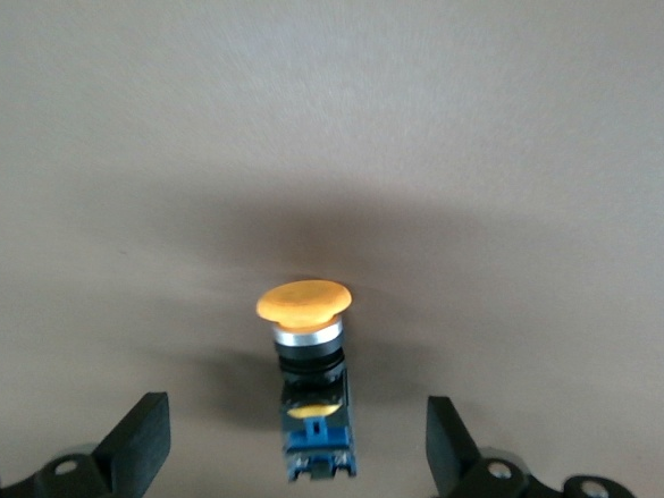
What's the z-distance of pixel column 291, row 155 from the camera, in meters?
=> 0.187 meters from the camera.
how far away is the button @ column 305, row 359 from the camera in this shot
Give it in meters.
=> The depth is 0.177 meters.
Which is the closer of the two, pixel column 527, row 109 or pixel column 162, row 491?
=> Pixel column 527, row 109, I think.
